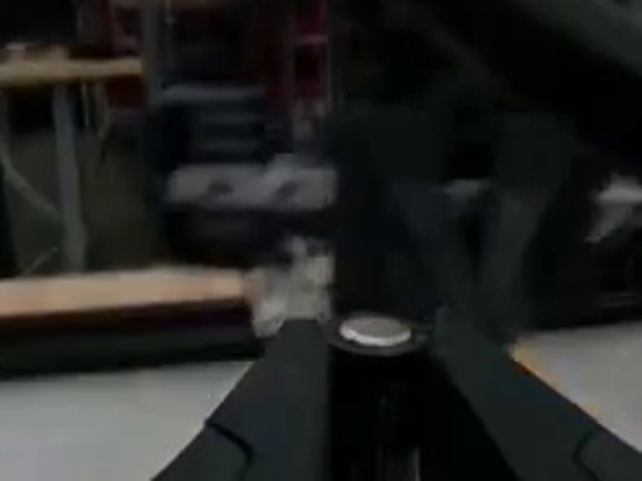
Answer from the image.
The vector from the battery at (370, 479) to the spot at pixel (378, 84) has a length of 6.6 in.
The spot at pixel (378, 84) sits 9.4 in from the camera.
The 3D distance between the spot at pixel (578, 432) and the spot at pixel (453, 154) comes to 6.4 in.
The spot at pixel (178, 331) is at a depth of 23.7 in.
